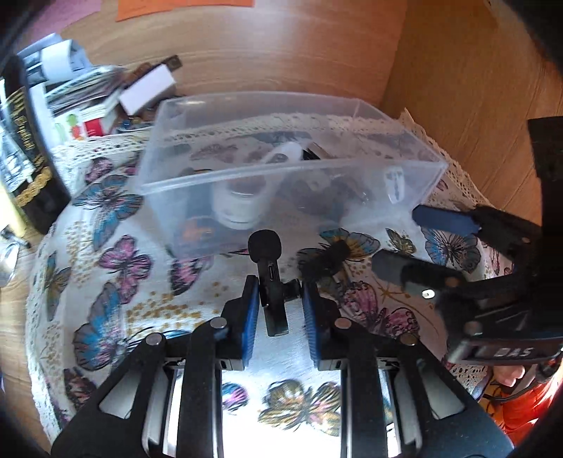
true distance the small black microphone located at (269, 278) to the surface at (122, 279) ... 11.0 centimetres
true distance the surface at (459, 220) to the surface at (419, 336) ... 9.4 centimetres
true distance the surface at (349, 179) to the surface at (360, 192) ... 2.4 centimetres
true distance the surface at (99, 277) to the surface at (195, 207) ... 10.6 centimetres
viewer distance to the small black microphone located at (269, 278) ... 11.6 centimetres
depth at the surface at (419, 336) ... 12.4 centimetres
